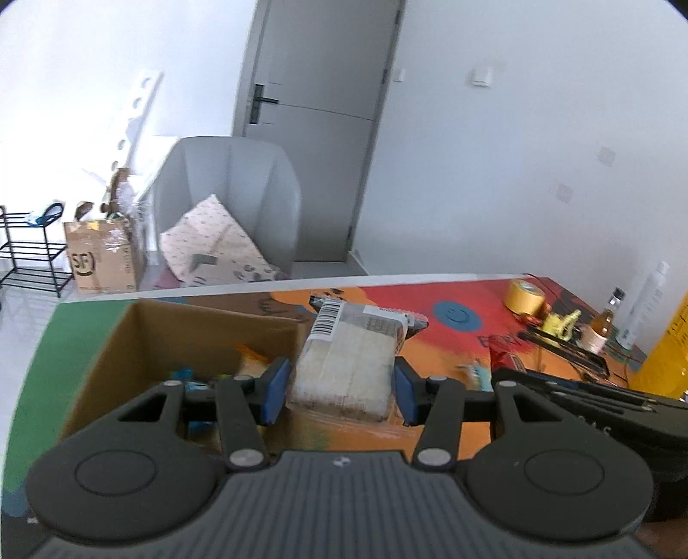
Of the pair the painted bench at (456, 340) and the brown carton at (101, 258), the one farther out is the brown carton.
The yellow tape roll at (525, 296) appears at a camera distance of 0.561 meters.
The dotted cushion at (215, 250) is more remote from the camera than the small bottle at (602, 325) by 0.439 meters.
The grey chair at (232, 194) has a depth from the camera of 0.963 meters.
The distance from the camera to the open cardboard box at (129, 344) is 0.231 meters.
